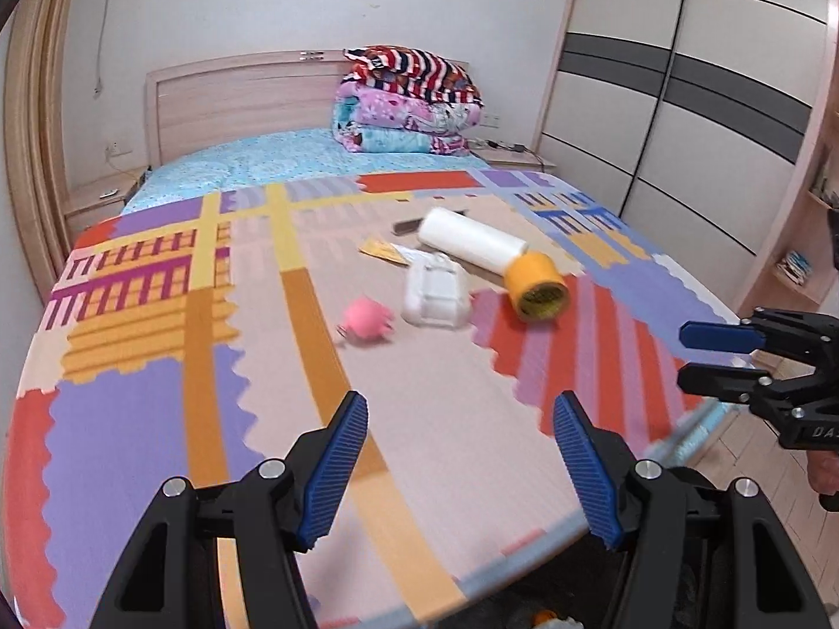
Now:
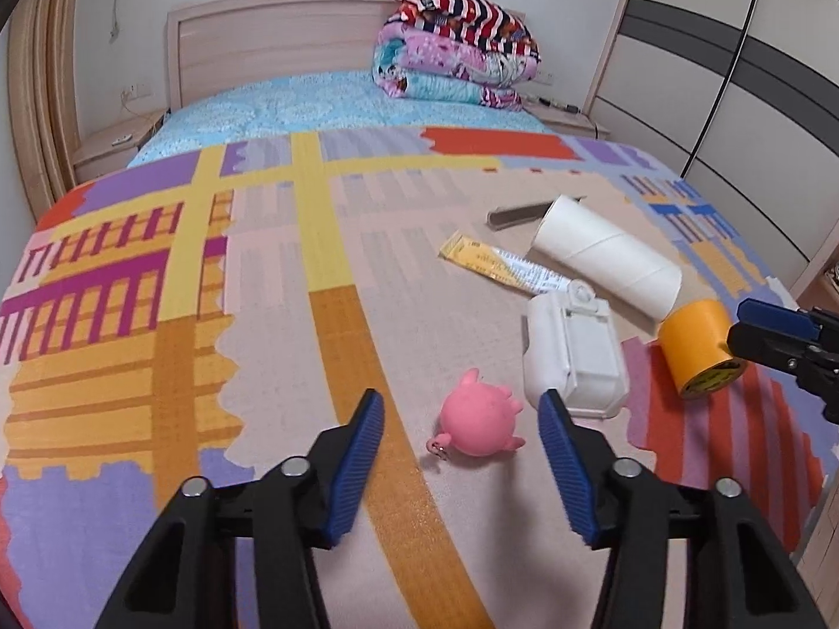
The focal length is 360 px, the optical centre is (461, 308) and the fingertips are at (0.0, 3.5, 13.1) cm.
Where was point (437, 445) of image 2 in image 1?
[341, 330]
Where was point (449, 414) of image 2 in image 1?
[347, 314]
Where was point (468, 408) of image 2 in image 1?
[359, 311]
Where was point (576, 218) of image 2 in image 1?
[444, 219]
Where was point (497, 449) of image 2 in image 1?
[375, 332]
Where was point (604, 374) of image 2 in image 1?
[447, 297]
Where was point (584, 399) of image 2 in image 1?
[433, 312]
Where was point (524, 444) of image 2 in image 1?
[393, 333]
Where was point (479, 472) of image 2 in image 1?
[370, 350]
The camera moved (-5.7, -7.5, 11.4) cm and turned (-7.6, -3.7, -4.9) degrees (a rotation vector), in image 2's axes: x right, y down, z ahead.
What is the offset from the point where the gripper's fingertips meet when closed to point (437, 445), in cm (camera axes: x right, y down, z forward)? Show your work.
Same point in image 1: (341, 330)
Lens distortion: small
With the camera's turn undone = (341, 330) rotated by (7.6, 3.7, 4.9) degrees = (367, 273)
Shift in y = 273 - 445 = -172 px
Pixels from centre = 273 - 308 = -35 px
Depth = (focal length * move down - pixels from centre * move ahead) / shift = (360 * (-7.5) - (-35) * 11.4) / (-172) = (-2700 - (-399)) / (-172) = -2301 / (-172) = 13.4 cm
Right of the camera ≈ -0.9 cm
Down from the camera ≈ 5.4 cm
From the fingertips = (right, down, depth) - fingertips = (-0.9, 5.4, 13.4) - (0.0, 3.5, 13.1) = (-0.9, 1.9, 0.3) cm
If I closed now, would that point be between the fingertips? no
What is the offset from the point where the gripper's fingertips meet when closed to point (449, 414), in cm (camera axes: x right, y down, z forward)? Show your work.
Same point in image 1: (347, 314)
Lens distortion: small
With the camera's turn undone = (347, 314) rotated by (7.6, 3.7, 4.9) degrees = (373, 258)
Shift in y = 258 - 414 = -156 px
Pixels from centre = 258 - 308 = -50 px
Depth = (focal length * move down - pixels from centre * move ahead) / shift = (360 * (-7.5) - (-50) * 11.4) / (-156) = (-2700 - (-570)) / (-156) = -2130 / (-156) = 13.7 cm
Right of the camera ≈ -0.5 cm
Down from the camera ≈ 4.2 cm
From the fingertips = (right, down, depth) - fingertips = (-0.5, 4.2, 13.7) - (0.0, 3.5, 13.1) = (-0.5, 0.7, 0.6) cm
If I closed now, would that point be between the fingertips? yes
